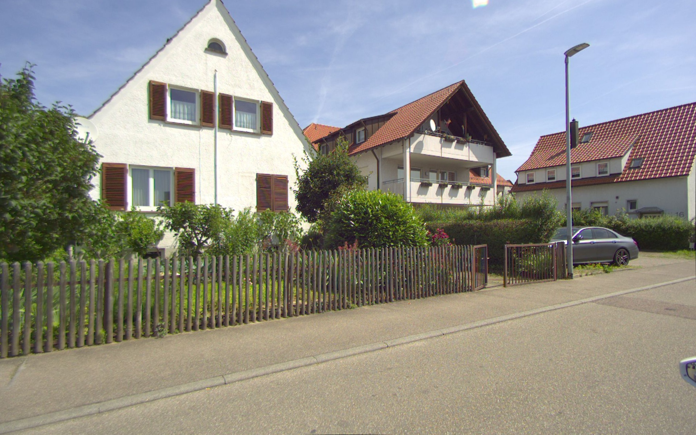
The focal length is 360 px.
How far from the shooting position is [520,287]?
27.4 ft

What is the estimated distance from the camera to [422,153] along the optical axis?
70.9 ft

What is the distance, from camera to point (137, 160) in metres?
11.4

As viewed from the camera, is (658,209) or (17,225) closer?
(17,225)

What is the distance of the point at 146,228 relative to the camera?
398 inches

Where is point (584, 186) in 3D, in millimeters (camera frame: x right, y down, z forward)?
(17102, -2374, 26156)

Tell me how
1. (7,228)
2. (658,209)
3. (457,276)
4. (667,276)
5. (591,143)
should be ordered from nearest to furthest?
(7,228), (457,276), (667,276), (658,209), (591,143)

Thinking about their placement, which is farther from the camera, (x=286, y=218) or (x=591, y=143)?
(x=591, y=143)

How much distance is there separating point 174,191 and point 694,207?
29.6 m

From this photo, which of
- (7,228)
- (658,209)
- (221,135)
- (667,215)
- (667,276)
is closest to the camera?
(7,228)

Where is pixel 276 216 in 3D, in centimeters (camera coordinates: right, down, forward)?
(-288, -14, 1392)

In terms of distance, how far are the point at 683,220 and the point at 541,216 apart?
602 inches

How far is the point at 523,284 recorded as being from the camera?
8.71 m

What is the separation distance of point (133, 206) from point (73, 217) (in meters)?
6.37

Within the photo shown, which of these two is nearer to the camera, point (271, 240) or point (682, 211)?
point (271, 240)

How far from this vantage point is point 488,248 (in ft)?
40.8

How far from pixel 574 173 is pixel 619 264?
19504mm

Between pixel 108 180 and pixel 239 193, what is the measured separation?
13.1 ft

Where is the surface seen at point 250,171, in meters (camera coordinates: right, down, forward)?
(-3.75, -1.76, 13.37)

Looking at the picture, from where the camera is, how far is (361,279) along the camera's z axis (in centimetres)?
650

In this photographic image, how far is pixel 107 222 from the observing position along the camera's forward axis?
10.9 meters

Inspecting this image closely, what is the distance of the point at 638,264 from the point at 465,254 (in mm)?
9231

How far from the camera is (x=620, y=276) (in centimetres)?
1024
